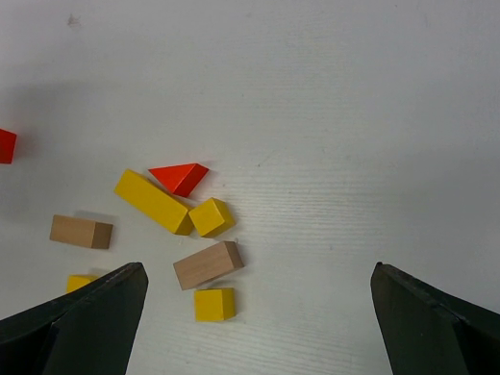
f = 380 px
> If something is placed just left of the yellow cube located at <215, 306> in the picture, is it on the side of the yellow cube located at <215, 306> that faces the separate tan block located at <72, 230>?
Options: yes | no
yes
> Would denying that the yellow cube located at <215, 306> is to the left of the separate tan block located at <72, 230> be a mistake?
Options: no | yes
no
